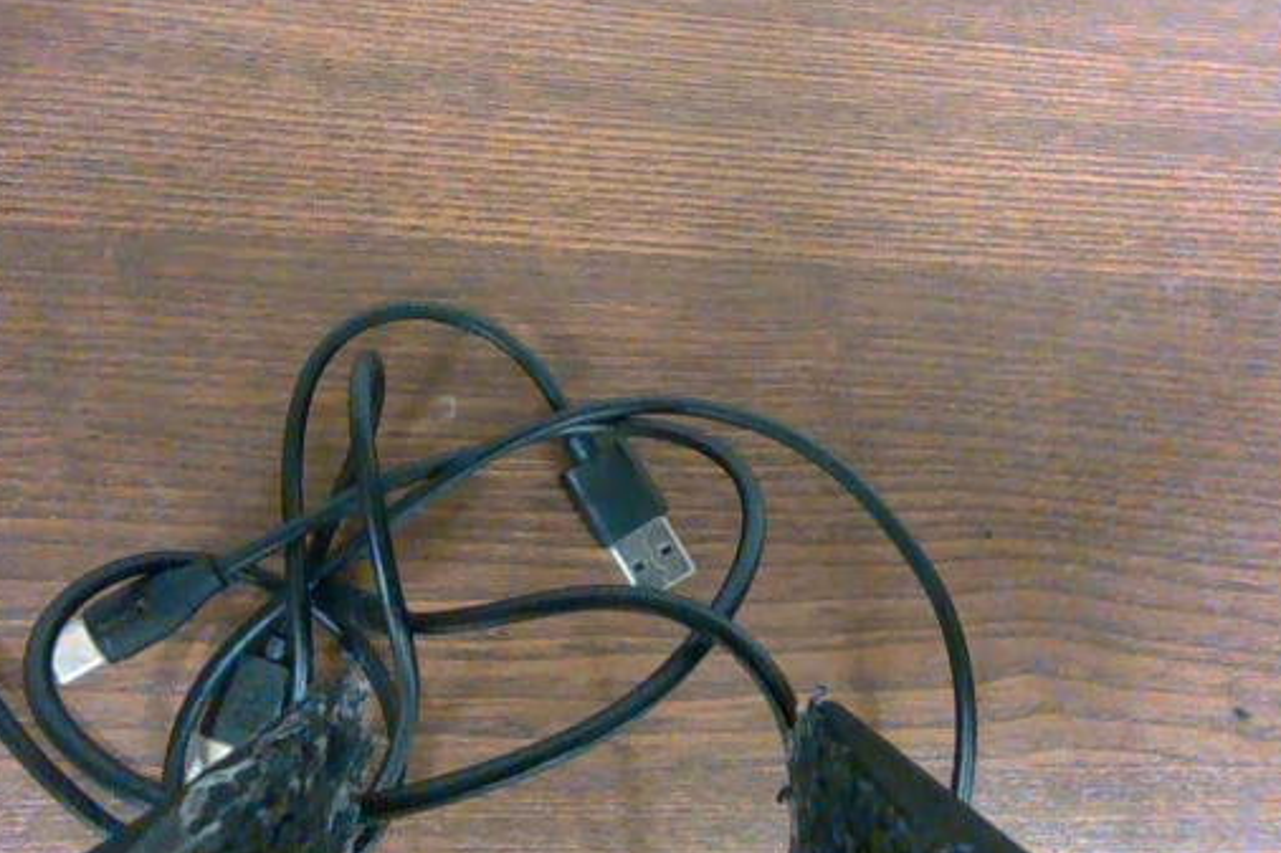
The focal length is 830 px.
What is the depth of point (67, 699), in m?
0.15
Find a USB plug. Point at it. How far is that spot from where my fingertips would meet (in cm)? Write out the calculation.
Where the fingertips would meet: at (582, 741), depth ≈ 9.5 cm
USB plug: at (608, 484), depth ≈ 16.3 cm
Forward = object depth − fingertip depth = 16.3 − 9.5 = 6.8 cm
Right of the fingertips ≈ 0.4 cm
Down from the fingertips ≈ -2.7 cm
Straight-line distance = √(forward² + right² + down²) = √(6.8² + 0.4² + (-2.7)²) = 7.3 cm
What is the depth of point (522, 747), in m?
0.16
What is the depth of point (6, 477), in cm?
15.7
